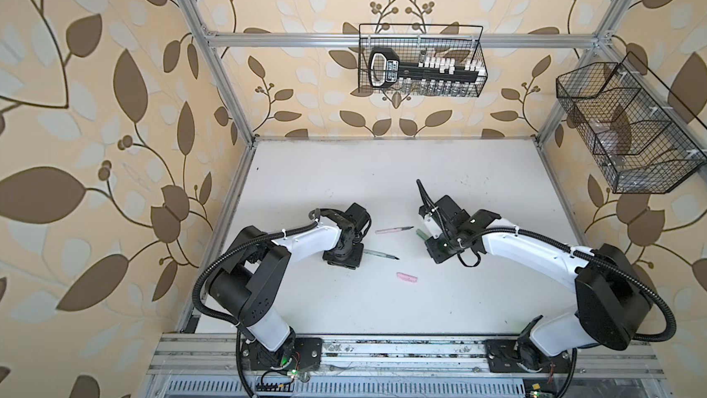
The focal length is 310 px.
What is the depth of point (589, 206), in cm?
98.7
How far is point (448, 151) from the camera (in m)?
1.214
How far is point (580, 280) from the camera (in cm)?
44.0
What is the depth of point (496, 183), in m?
1.088
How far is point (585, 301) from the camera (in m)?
0.444
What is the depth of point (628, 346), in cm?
43.3
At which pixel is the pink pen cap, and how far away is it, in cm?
(399, 276), 87.7 cm
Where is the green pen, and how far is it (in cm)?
(379, 254), 91.3 cm
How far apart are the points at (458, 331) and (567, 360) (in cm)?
26.5
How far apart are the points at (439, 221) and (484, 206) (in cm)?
38.4
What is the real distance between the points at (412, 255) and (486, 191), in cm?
37.0
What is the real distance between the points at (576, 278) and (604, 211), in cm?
63.5
